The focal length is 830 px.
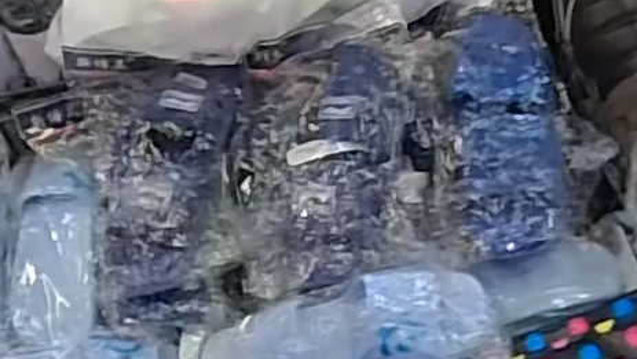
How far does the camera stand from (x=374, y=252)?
33.57 inches

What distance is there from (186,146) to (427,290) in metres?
0.31

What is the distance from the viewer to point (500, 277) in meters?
0.91

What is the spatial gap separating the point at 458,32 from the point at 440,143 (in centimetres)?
17.4

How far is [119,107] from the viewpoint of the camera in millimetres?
976

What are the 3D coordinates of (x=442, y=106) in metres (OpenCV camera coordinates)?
(0.142, -0.084, 0.954)

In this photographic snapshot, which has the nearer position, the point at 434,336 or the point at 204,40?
the point at 434,336

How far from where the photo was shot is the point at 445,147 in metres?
0.90

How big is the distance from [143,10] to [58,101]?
0.18 m

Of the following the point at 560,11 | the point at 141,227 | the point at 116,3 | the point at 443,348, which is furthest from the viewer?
the point at 560,11

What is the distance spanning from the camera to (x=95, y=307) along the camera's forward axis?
0.90 meters

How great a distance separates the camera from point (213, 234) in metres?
0.90

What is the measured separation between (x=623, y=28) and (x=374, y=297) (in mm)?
477

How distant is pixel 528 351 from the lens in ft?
2.59

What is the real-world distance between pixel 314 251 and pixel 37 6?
471mm

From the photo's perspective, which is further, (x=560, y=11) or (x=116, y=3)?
(x=560, y=11)

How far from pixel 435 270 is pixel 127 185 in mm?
335

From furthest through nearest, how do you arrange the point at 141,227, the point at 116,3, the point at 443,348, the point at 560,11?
the point at 560,11 → the point at 116,3 → the point at 141,227 → the point at 443,348

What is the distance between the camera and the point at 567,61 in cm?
104.4

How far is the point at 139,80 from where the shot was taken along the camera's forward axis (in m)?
1.00

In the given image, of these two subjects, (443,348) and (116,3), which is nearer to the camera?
(443,348)

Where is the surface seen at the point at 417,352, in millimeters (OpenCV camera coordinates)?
(93, 162, 782)

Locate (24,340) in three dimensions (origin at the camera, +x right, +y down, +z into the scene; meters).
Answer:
(-0.314, 0.171, 0.879)
